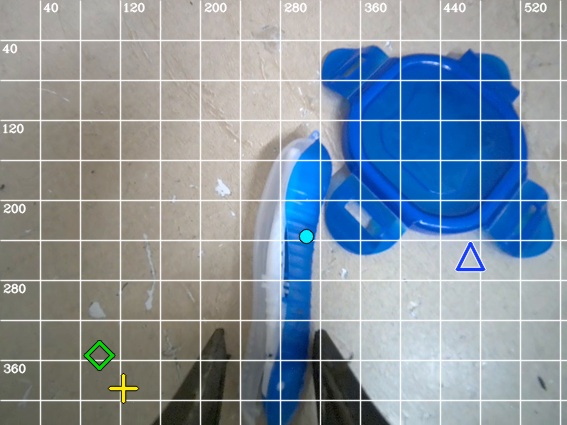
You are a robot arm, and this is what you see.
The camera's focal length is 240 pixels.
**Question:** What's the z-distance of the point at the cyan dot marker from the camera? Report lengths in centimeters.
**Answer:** 9.7

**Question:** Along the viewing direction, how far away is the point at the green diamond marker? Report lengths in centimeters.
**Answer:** 9.3

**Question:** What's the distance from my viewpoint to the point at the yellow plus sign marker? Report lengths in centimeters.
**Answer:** 9.2

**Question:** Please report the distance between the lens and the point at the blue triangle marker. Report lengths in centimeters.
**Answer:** 11.5

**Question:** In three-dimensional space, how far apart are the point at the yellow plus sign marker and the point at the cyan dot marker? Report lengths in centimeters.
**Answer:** 9.2

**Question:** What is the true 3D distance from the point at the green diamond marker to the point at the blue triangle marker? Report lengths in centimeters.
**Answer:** 16.6

